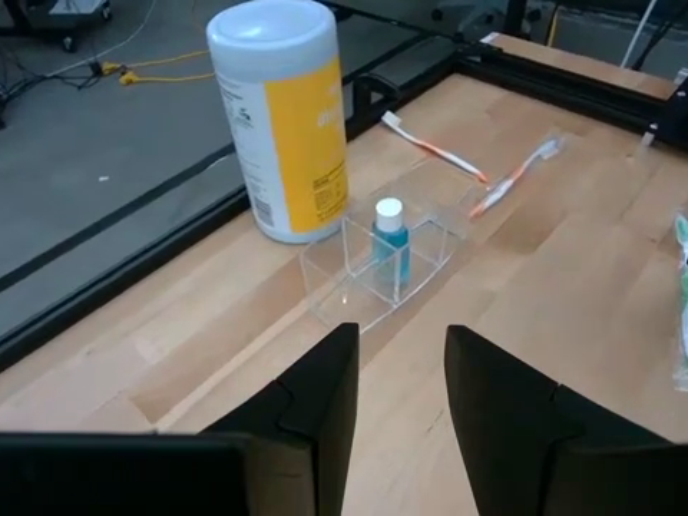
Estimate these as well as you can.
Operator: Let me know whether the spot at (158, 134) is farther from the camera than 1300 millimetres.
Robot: yes
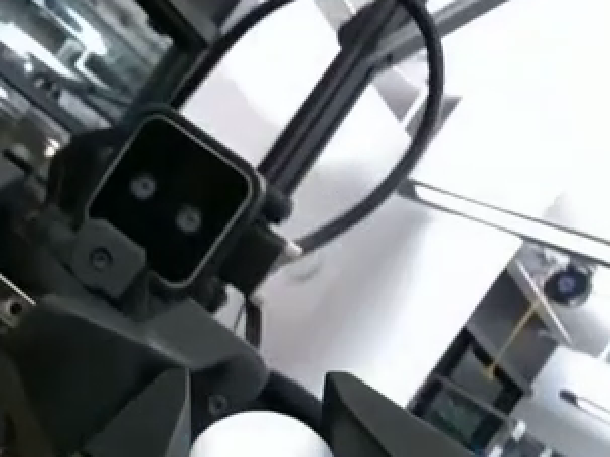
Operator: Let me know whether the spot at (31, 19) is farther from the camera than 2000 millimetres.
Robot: yes
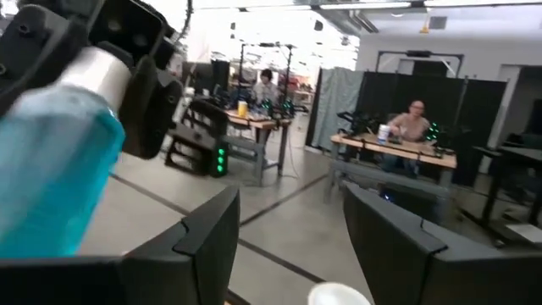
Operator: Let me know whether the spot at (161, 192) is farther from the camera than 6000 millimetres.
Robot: no
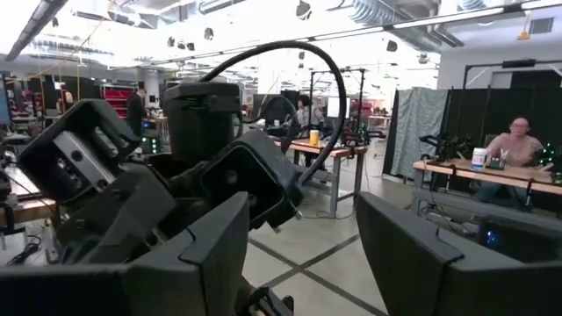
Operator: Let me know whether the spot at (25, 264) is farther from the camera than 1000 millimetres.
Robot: yes
